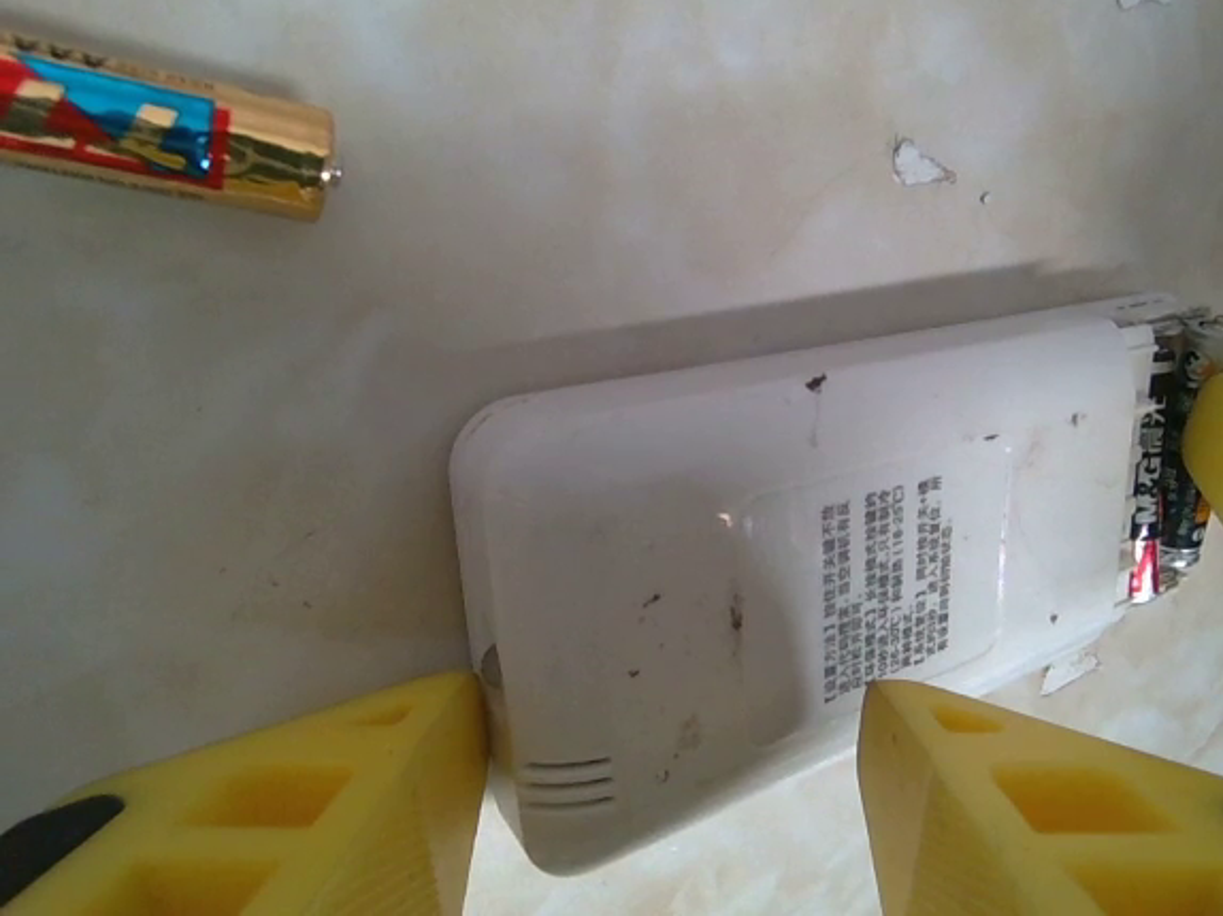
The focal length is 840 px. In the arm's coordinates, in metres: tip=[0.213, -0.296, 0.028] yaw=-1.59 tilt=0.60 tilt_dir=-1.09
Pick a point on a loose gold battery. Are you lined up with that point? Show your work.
Loose gold battery: at (160, 124)
Where the gripper would land, going straight down: (674, 717)
Gap right in the image ≈ -0.045 m
Gap up in the image ≈ 0.060 m
Image right, in the arm's axes = (cos(yaw), sin(yaw)) = (cos(-1.59), sin(-1.59)) = (-0.019, -1.000)
Image up, in the arm's axes = (-sin(yaw), cos(yaw)) = (1.000, -0.019)
Move = gap right * image right + gap up * image up = -0.045 * (-0.019, -1.000) + 0.060 * (1.000, -0.019) = (0.061, 0.044) m
Target = tip + move = (0.213, -0.296) + (0.061, 0.044) = (0.274, -0.252) m
Length of the move = sqrt(0.061^2 + 0.044^2) = 0.075 m
Lined up (within 0.02 m)? 0.075 >= 0.02, so no
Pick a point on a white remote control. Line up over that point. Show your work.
White remote control: at (810, 597)
Where the gripper would land, going straight down: (674, 717)
Gap right in the image ≈ 0.016 m
Gap up in the image ≈ 0.012 m
Image right, in the arm's axes = (cos(yaw), sin(yaw)) = (cos(-1.59), sin(-1.59)) = (-0.019, -1.000)
Image up, in the arm's axes = (-sin(yaw), cos(yaw)) = (1.000, -0.019)
Move = gap right * image right + gap up * image up = 0.016 * (-0.019, -1.000) + 0.012 * (1.000, -0.019) = (0.012, -0.016) m
Target = tip + move = (0.213, -0.296) + (0.012, -0.016) = (0.225, -0.312) m
Length of the move = sqrt(0.012^2 + (-0.016)^2) = 0.02000 m
Lined up before moving (within 0.02 m)? 0.02000 >= 0.02, so no
